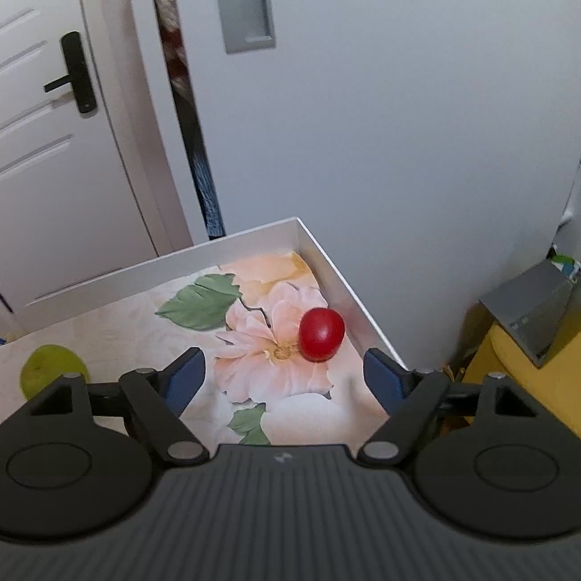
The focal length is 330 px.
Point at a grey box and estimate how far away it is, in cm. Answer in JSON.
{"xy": [546, 309], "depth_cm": 57.1}
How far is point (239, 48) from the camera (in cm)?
23.5
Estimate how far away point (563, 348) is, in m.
0.494
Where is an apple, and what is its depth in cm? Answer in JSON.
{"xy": [50, 367], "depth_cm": 17.2}
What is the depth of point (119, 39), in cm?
70.2
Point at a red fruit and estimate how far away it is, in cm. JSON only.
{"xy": [321, 334], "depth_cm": 20.6}
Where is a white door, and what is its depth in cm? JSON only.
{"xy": [32, 157], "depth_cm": 81.2}
